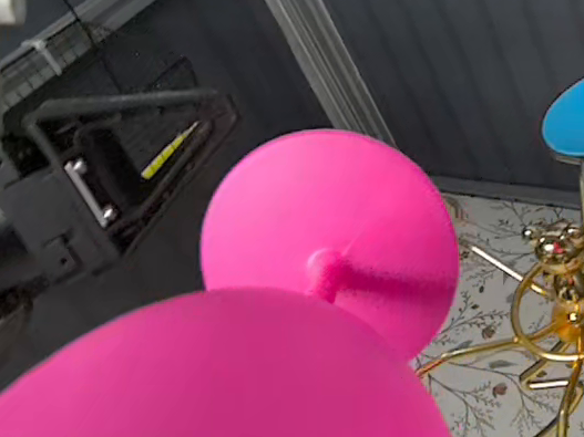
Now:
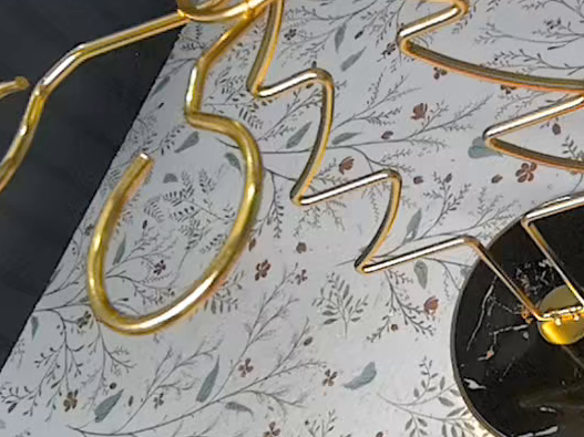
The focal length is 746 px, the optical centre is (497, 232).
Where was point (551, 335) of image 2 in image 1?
out of view
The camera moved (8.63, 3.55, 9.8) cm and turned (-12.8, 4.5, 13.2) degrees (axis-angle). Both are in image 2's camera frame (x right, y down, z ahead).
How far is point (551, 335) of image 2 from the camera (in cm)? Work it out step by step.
Same point in image 1: out of view, so can't triangulate
Estimated depth ~ 43.8 cm
